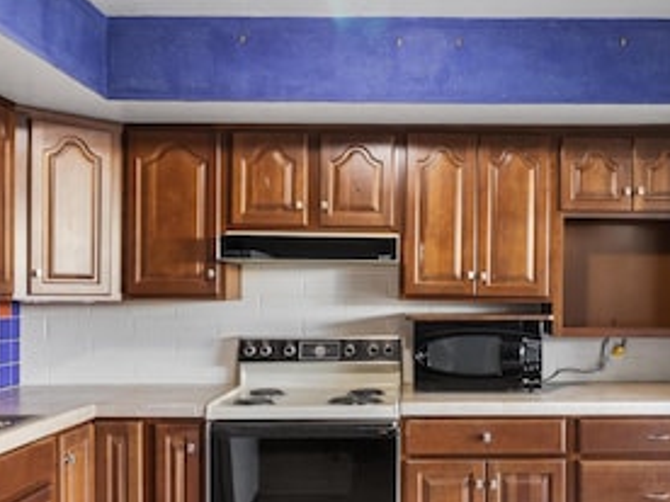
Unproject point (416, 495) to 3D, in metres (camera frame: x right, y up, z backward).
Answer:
(0.32, -0.96, -2.86)

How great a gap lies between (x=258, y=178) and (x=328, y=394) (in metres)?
0.98

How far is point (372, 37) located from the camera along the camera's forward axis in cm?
294

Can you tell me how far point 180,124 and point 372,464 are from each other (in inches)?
64.2

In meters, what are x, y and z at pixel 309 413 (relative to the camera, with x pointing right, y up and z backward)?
(-0.09, -0.62, -2.85)

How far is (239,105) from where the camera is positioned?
120 inches

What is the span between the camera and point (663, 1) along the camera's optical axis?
2.70 m

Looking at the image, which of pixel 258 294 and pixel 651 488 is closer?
pixel 651 488

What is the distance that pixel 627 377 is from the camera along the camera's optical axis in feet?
11.0

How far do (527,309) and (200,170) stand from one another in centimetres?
156

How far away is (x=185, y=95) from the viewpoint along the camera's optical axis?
9.90 feet

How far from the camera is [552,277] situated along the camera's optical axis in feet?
10.4

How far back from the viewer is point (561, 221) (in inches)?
125

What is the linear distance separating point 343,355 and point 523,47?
1511mm

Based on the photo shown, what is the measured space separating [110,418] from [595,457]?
1.89 m

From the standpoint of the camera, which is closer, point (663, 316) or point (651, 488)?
point (651, 488)

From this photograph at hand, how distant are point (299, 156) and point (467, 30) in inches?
34.2

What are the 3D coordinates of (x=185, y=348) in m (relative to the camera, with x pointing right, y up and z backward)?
(-0.67, -0.46, -3.57)

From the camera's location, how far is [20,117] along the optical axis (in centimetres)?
319

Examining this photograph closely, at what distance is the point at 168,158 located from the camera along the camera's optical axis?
3.35 metres
